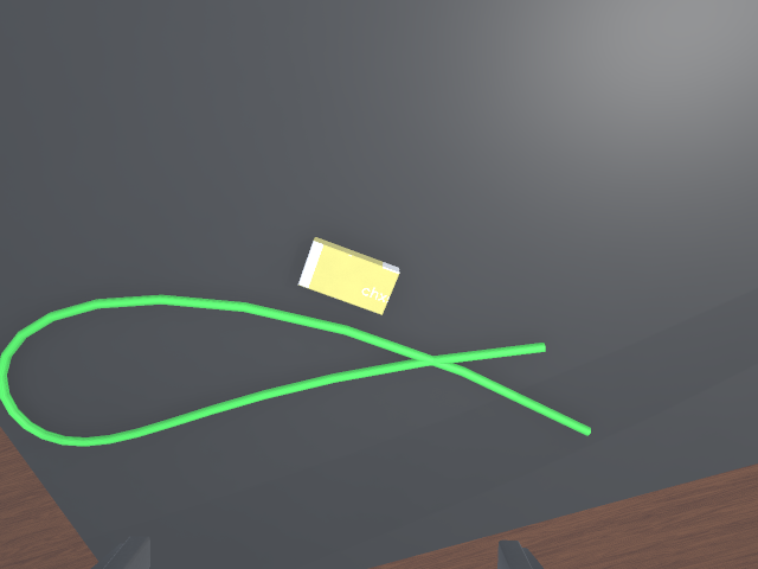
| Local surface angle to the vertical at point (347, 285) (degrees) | 90 |
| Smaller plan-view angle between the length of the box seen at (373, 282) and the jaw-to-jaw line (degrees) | 19 |
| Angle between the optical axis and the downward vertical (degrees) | 20 |
